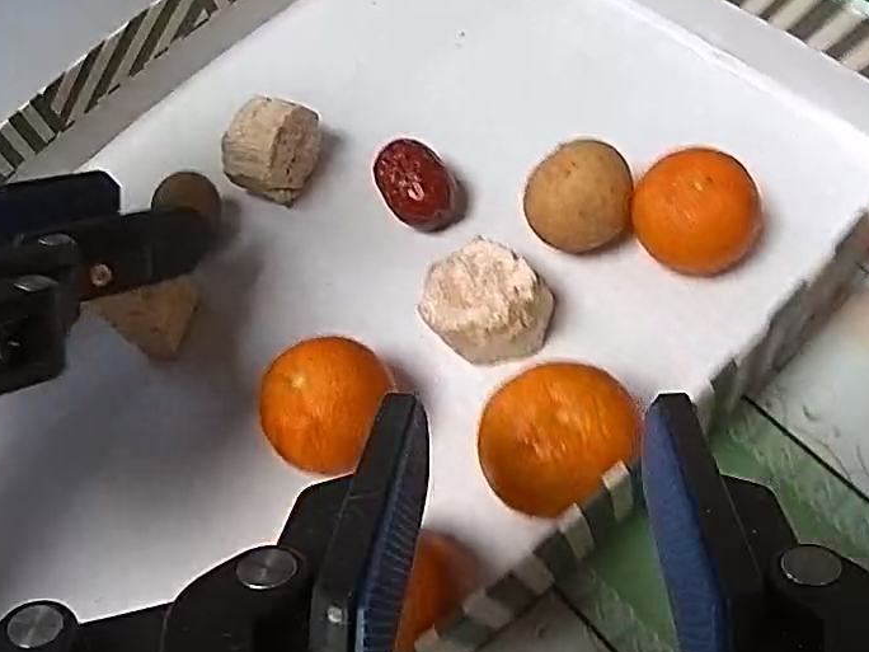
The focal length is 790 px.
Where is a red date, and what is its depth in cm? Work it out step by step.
Pixel: (413, 181)
Opposite edges: (385, 145), (445, 225)
Size in pixels = √((445 - 385)² + (225 - 145)²) = 100 px
Actual size ≈ 2.8 cm
Depth = focal length × actual size / size in pixels = 790 × 2.8 / 100 = 22.1 cm
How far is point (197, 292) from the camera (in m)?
0.217
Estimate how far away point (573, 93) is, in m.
0.233
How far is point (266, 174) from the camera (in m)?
0.214
